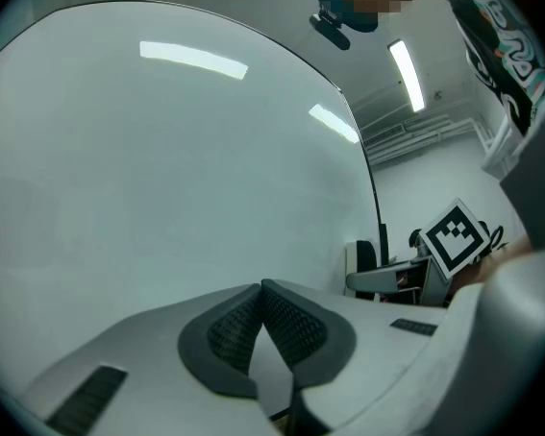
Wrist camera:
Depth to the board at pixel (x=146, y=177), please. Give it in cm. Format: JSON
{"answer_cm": 9.0}
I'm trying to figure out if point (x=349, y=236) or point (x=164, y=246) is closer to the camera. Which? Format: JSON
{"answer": "point (x=164, y=246)"}
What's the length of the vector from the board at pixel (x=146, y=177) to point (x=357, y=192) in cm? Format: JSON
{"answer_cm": 35.9}
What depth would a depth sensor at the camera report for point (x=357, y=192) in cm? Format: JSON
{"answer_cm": 29.9}
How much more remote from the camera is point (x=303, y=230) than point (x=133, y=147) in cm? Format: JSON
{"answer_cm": 9.7}
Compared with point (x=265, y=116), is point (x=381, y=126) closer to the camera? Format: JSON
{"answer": false}
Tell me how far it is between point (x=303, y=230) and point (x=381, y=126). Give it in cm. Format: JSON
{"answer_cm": 358.7}
